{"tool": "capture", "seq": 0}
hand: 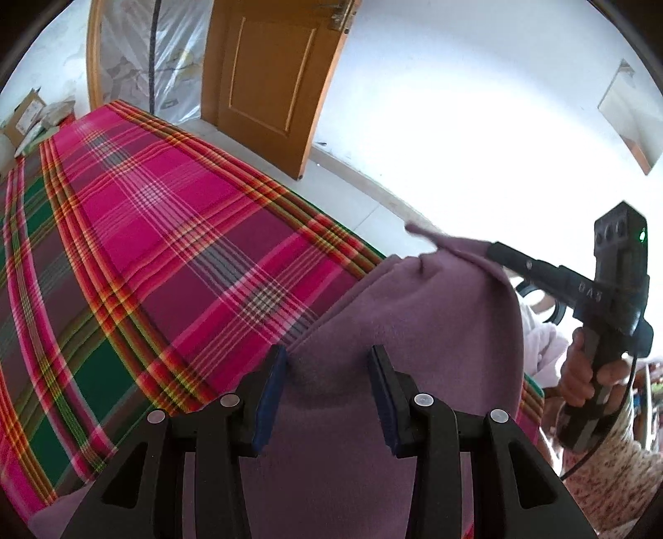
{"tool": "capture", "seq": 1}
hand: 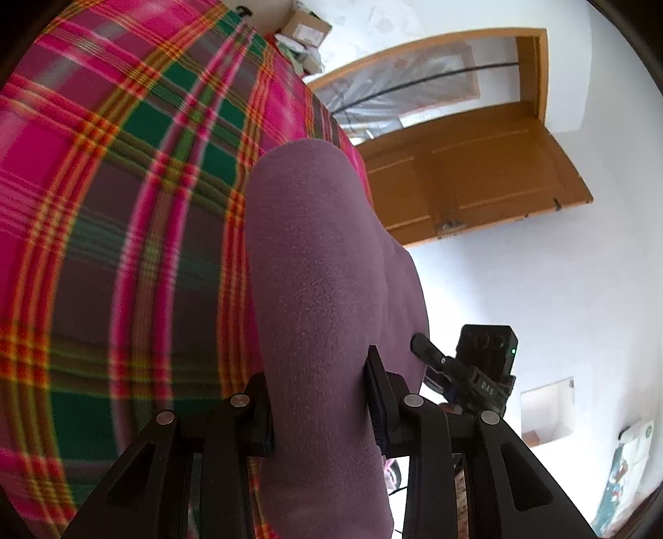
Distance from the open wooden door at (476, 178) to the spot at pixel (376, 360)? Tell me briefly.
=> Approximately 1.739 metres.
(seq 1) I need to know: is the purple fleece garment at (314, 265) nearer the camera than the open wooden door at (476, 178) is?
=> Yes
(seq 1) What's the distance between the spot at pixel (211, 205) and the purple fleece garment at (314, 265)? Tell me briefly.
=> Estimated: 0.128 metres.
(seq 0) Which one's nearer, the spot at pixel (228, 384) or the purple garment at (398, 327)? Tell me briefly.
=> Closer: the spot at pixel (228, 384)
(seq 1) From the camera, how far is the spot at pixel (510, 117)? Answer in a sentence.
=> It's roughly 1.249 metres from the lens.
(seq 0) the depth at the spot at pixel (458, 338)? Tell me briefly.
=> 0.144 metres from the camera.
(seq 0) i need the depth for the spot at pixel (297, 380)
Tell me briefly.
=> Approximately 0.123 metres.
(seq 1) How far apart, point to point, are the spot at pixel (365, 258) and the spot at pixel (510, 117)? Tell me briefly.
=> Approximately 2.182 metres.
